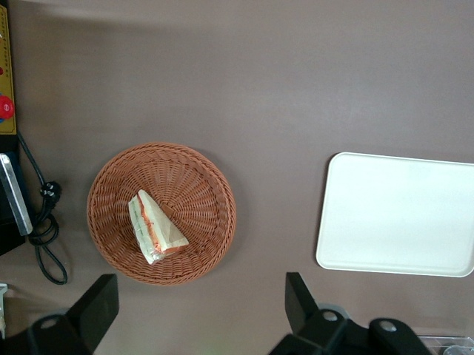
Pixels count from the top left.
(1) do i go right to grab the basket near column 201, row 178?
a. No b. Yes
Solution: a. No
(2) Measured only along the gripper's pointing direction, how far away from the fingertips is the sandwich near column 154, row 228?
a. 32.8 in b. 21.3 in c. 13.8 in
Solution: c. 13.8 in
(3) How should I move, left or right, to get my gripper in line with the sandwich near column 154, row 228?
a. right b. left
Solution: b. left
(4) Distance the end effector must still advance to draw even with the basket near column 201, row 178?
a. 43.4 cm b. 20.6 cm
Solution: a. 43.4 cm
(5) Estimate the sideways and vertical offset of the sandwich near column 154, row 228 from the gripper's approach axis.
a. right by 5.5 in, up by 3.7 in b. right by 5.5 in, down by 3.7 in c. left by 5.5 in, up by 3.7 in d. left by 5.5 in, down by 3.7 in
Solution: d. left by 5.5 in, down by 3.7 in
